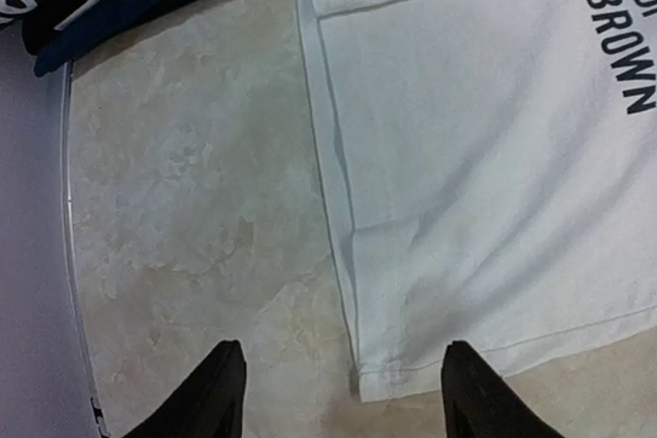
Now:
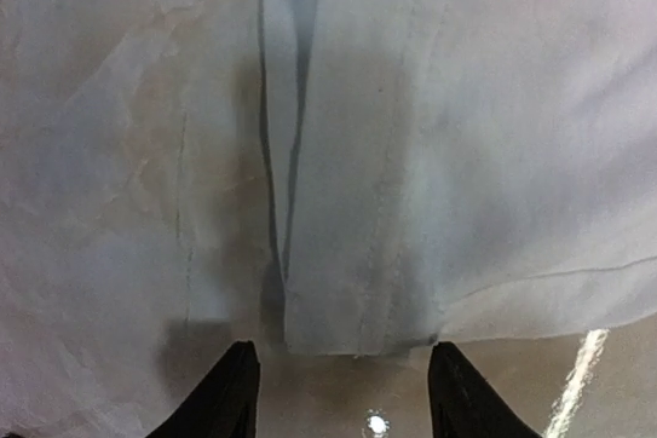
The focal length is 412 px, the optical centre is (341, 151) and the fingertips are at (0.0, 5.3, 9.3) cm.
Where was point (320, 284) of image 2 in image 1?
[371, 369]
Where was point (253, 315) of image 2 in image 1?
[346, 390]
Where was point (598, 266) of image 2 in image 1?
[491, 348]
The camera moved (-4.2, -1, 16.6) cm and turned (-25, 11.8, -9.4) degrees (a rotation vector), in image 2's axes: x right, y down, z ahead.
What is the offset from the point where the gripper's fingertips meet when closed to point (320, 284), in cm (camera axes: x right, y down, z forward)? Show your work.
Same point in image 1: (371, 369)
Lens distortion: too large to triangulate
Depth ≈ 9.9 cm
Right of the camera ≈ -0.5 cm
Down from the camera ≈ 3.4 cm
Offset = (right, down, depth) - fingertips = (-0.5, 3.4, 9.9) - (0.0, 5.3, 9.3) = (-0.5, -1.9, 0.6) cm
Is that point where the fingertips would close? maybe
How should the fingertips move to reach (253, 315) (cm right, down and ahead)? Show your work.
Same point in image 1: (346, 390)
Lens distortion: too large to triangulate
Depth ≈ 10.3 cm
Right of the camera ≈ -2.4 cm
Down from the camera ≈ 4.4 cm
Offset = (right, down, depth) - fingertips = (-2.4, 4.4, 10.3) - (0.0, 5.3, 9.3) = (-2.4, -0.9, 1.0) cm
Is that point where the fingertips would close? maybe
